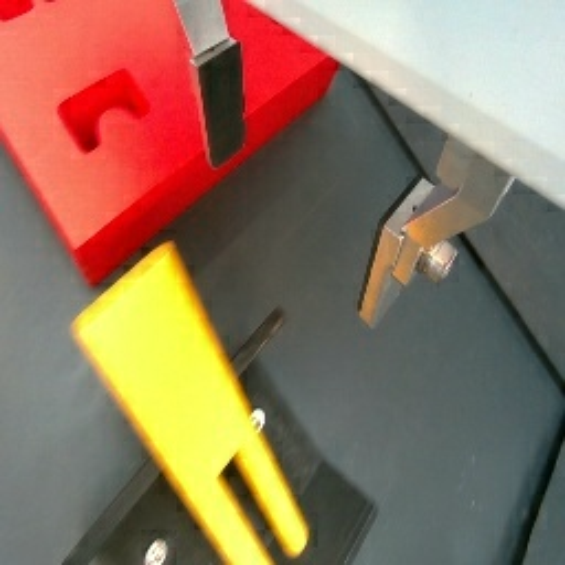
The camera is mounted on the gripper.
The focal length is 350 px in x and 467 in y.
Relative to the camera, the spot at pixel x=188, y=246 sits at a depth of 0.238 meters.
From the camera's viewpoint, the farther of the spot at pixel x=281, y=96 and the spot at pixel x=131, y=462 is the spot at pixel x=281, y=96.
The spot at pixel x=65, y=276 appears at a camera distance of 0.209 meters.
